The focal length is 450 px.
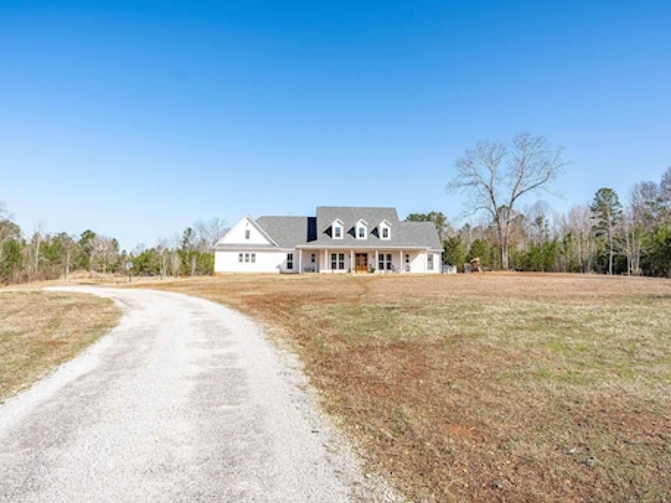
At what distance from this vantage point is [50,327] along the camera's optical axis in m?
13.0

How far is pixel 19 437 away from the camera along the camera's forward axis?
5133mm

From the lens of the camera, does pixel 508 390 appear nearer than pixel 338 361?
Yes

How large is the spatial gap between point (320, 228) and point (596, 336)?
34.5 m

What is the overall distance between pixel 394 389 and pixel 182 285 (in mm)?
26993

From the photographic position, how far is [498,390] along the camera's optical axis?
6.69 meters

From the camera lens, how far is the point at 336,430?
213 inches

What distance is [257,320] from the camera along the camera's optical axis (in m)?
14.5

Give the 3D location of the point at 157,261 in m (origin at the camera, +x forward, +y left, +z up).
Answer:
(48.34, 18.90, -1.08)

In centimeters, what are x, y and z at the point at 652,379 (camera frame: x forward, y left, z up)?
(693, -489, -197)

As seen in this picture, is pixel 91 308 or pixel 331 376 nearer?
pixel 331 376

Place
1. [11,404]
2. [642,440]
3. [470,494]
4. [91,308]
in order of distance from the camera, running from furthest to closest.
1. [91,308]
2. [11,404]
3. [642,440]
4. [470,494]

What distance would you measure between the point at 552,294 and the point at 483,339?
38.3 ft

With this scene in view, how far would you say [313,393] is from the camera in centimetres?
693

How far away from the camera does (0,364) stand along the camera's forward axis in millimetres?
8546

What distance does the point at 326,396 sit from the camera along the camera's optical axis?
22.3 feet

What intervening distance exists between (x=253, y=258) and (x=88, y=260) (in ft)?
81.8

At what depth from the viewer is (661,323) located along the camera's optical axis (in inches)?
442

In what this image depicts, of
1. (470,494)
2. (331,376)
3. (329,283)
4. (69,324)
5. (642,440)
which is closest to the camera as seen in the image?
(470,494)

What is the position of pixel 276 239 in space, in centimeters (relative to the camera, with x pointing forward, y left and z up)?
(4345, 562, 114)

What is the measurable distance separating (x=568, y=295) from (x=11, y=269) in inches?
1756

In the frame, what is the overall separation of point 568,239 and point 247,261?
122 ft

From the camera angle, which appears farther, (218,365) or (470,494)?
(218,365)
